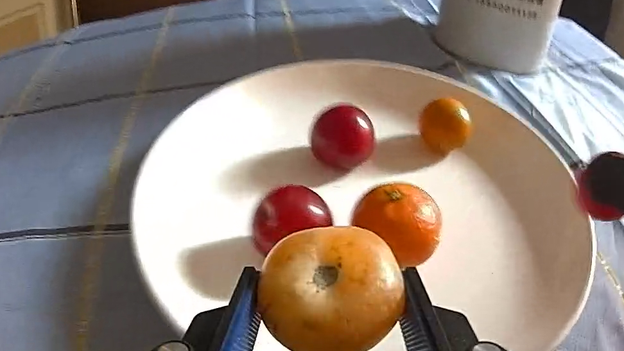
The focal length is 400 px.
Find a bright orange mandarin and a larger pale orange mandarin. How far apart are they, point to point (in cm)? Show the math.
Bright orange mandarin: pixel (398, 221), depth ≈ 17.5 cm
Larger pale orange mandarin: pixel (332, 291), depth ≈ 10.1 cm
Difference in the image plane ≈ 3.2 cm
Depth difference = 17.5 − 10.1 = 7.4 cm
Total distance = √(difference in the image plane² + depth difference²) = √(3.2² + 7.4²) = 8.1 cm
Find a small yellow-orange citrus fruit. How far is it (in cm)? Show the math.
Position in the image: (445, 124)
Edge pixels: (432, 101), (457, 149)
Size in pixels = √((457 − 432)² + (149 − 101)²) = 54 px
Real size ≈ 3.7 cm
Distance = focal length × real size / size in pixels = 400 × 3.7 / 54 = 27.4 cm
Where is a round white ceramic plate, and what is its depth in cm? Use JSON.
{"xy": [526, 272], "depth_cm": 19.5}
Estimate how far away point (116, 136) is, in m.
0.282
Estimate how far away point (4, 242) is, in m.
0.200
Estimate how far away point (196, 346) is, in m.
0.081
